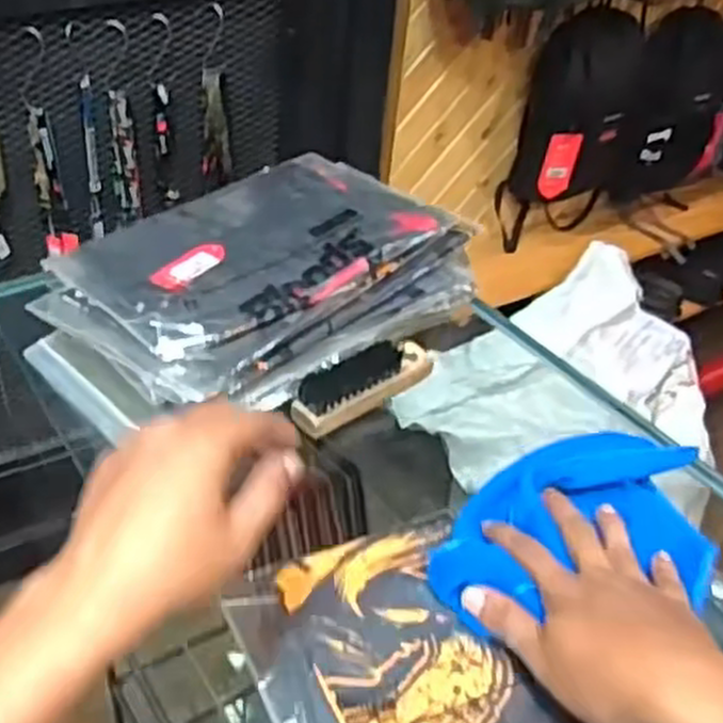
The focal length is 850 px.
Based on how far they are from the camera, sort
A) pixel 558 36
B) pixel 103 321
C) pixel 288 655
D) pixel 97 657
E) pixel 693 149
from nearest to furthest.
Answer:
1. pixel 97 657
2. pixel 288 655
3. pixel 103 321
4. pixel 558 36
5. pixel 693 149

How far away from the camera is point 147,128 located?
4.588 ft

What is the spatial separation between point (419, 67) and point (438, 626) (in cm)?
131.7

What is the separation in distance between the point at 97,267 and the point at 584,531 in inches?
16.40

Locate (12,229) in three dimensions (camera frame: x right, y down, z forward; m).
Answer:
(-0.582, -0.218, 1.350)

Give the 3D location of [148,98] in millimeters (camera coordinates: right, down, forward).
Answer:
(-356, -433, 1374)

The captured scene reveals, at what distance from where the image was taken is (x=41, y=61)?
48.63 inches

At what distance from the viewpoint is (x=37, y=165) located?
4.338 feet

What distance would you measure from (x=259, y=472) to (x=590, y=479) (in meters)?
0.242

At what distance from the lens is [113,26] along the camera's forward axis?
1.280 meters

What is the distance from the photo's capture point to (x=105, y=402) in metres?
0.634

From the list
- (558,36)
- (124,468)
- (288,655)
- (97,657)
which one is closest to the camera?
(97,657)

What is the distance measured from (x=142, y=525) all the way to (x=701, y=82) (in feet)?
5.997

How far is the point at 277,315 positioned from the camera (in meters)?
0.630

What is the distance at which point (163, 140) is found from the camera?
1426 mm

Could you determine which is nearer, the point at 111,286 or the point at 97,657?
the point at 97,657

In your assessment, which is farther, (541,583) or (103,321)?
(103,321)

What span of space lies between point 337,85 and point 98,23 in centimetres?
46.7

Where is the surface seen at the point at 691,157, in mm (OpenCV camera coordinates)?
(754, -474, 2091)

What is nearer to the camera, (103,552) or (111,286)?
(103,552)

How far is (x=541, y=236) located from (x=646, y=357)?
37.6cm

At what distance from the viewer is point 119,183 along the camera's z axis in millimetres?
1424

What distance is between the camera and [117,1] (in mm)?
1263
